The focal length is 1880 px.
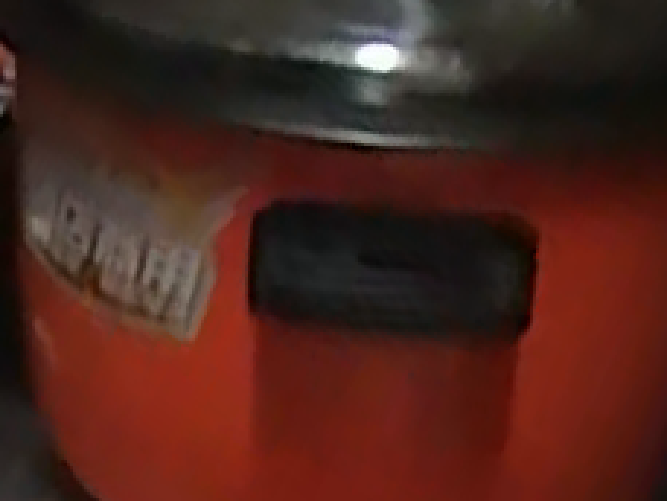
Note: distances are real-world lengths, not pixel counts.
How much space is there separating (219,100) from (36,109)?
4.31 inches

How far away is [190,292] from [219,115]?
2.71 inches

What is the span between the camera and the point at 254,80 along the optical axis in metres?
0.667

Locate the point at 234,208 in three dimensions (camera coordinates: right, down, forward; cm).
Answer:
(-3.6, -1.5, 68.5)

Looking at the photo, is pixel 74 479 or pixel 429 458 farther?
pixel 74 479

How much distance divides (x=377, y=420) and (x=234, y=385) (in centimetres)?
6.4

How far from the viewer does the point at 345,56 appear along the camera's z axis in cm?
67.1

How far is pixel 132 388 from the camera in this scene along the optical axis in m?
0.783

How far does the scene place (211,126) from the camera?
67.4 cm

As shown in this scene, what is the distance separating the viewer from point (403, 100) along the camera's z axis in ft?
2.209

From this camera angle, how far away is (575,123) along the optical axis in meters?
0.750

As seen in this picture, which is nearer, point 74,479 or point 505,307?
point 505,307

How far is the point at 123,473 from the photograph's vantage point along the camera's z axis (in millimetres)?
808

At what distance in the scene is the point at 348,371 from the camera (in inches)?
27.14

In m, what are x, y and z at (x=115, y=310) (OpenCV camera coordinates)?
(-0.086, 0.023, 0.735)

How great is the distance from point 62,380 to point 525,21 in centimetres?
25.3

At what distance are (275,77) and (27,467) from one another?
0.268 meters

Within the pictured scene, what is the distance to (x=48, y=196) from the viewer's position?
0.761m

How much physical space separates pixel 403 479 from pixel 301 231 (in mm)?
110

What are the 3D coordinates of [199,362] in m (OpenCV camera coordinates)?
(-0.053, 0.044, 0.740)
